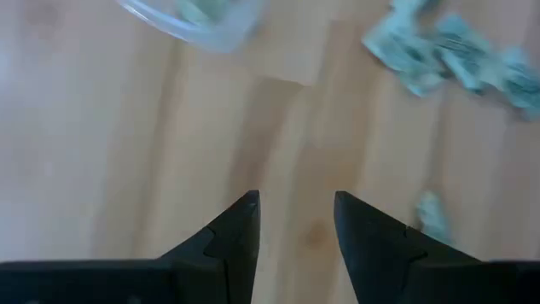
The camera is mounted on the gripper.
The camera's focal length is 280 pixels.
**Question:** Find the distance between pixel (117, 41) and the camera. Answer in mm. No need to be exact. Answer in JSON.
**Answer:** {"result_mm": 190}

**Question:** From where this photo was taken, how far away is pixel (52, 212)? Answer in mm. No need to be exact. Answer in JSON.
**Answer:** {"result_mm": 191}

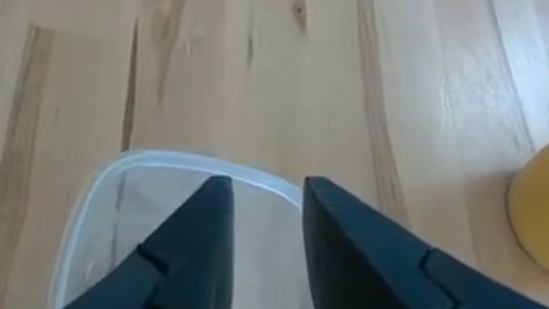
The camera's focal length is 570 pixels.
**Question:** Find the distance between pixel (491, 293) and the camera. Answer in mm. No need to be exact. Answer in JSON.
**Answer:** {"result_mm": 69}

**Question:** From where this photo was taken, how far away is pixel (135, 13)? Answer in mm. No need to be exact. Answer in JSON.
**Answer:** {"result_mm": 250}

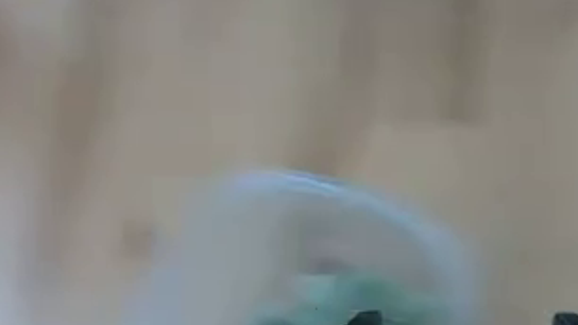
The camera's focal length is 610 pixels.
**Question:** Find the distance between pixel (184, 6) and the camera. Answer in mm. No need to be exact. Answer in JSON.
**Answer:** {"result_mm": 283}

**Question:** From where this photo was taken, how far away is pixel (410, 44)? Answer in mm. No need to be exact. Answer in JSON.
**Answer:** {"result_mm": 231}

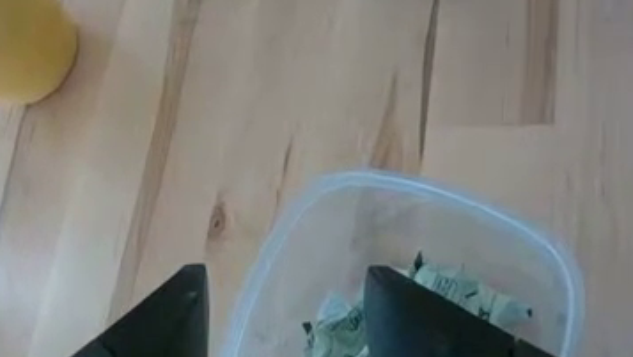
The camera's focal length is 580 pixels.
**Question:** Find the distance between pixel (571, 57) and the camera. Answer in mm. No need to be exact. Answer in JSON.
**Answer:** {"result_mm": 218}

**Question:** From where this photo was taken, how far away is pixel (16, 199)? Answer in mm. No need to be exact. Answer in JSON.
**Answer:** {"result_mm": 295}

